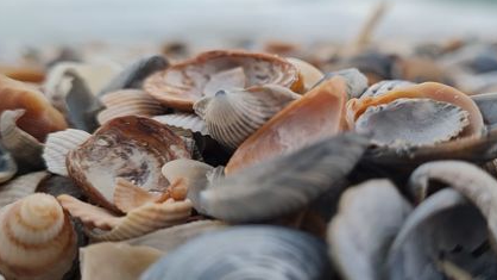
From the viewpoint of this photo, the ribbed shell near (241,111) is 31 centimeters away.
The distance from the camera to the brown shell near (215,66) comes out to 38 centimeters.
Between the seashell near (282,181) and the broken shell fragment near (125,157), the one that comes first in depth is the seashell.
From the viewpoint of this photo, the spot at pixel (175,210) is 29 centimeters away.
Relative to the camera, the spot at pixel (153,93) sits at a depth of 36 centimeters.
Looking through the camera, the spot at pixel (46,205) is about 29 centimeters away.
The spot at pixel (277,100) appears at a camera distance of 32 centimeters.
